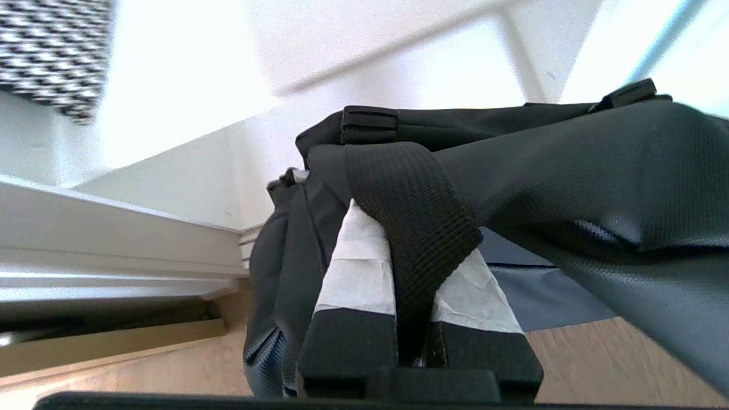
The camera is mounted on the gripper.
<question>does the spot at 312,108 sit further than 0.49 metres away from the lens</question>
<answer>Yes</answer>
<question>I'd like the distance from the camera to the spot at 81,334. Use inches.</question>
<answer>27.5 inches</answer>
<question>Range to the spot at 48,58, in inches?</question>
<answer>18.0 inches</answer>
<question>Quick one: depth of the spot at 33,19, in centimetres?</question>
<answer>43.8 centimetres</answer>
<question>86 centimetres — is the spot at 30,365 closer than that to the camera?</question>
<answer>Yes</answer>
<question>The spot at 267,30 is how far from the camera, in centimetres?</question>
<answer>48.1 centimetres</answer>
